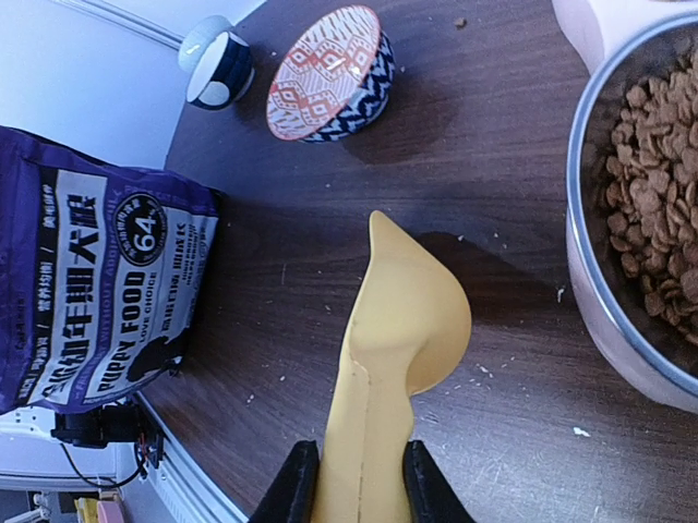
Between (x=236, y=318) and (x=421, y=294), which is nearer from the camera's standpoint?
(x=421, y=294)

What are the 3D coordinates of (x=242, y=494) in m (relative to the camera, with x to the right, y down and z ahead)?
(-0.109, 0.229, 0.299)

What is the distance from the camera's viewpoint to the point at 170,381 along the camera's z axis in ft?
1.467

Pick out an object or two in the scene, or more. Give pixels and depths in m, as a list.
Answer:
- yellow scoop (404, 327): 0.120 m

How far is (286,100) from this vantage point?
0.289 metres

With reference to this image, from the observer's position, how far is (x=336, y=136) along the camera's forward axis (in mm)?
249

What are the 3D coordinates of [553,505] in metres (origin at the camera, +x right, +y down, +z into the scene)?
(0.098, 0.122, 0.137)

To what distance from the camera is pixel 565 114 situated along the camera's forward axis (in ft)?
0.569

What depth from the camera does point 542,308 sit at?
167mm

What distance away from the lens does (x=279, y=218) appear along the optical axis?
13.17 inches

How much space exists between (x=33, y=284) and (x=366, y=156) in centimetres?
26.2

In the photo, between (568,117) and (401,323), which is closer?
(401,323)

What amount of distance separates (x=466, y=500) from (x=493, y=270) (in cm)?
12.9

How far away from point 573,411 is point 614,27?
6.96 inches

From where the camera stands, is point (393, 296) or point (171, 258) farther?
point (171, 258)

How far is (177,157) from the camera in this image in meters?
0.614

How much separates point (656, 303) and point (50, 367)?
0.369m

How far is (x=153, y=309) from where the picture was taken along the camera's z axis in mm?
307
